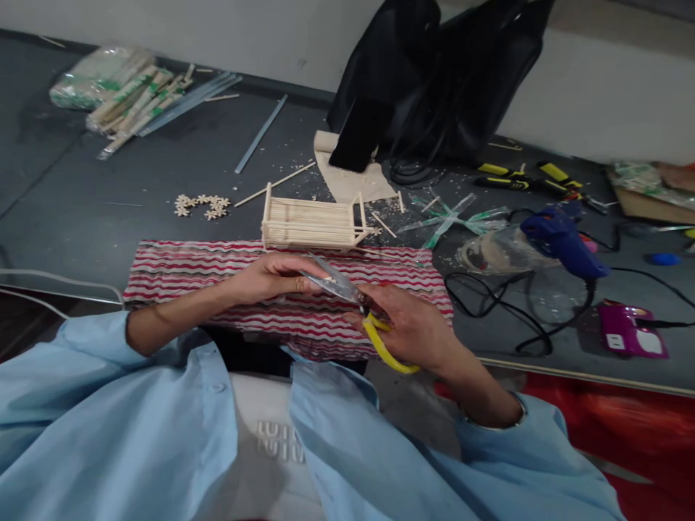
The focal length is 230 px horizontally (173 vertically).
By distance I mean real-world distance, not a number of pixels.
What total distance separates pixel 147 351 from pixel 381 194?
1.518ft

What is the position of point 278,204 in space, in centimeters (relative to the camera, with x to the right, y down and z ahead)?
(-10.3, -11.0, 32.3)

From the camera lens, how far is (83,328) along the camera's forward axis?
0.620 feet

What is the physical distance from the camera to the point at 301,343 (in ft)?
1.03

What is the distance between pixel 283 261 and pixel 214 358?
16.7 cm

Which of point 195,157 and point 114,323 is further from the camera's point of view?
point 195,157

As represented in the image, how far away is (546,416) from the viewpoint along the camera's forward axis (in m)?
0.29

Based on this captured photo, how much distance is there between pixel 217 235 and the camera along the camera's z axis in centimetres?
31.4

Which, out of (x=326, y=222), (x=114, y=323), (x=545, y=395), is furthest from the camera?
(x=545, y=395)

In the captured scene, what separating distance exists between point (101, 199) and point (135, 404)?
36.1 cm

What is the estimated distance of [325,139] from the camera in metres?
0.42

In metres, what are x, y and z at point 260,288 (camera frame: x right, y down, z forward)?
(-0.092, 0.038, 0.225)

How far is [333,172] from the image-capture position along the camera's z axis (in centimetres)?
42.2

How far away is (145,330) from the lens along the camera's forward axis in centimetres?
20.8

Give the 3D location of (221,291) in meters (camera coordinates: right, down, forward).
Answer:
(-0.141, 0.045, 0.232)

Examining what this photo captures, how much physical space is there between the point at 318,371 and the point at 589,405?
0.88 metres

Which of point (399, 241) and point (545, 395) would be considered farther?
point (545, 395)

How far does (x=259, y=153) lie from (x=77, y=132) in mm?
302

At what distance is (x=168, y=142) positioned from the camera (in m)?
0.34

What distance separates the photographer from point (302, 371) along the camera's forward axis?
0.26 m

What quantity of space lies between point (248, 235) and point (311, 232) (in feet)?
0.34

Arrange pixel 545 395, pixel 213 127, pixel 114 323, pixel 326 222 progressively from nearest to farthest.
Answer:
1. pixel 114 323
2. pixel 326 222
3. pixel 213 127
4. pixel 545 395
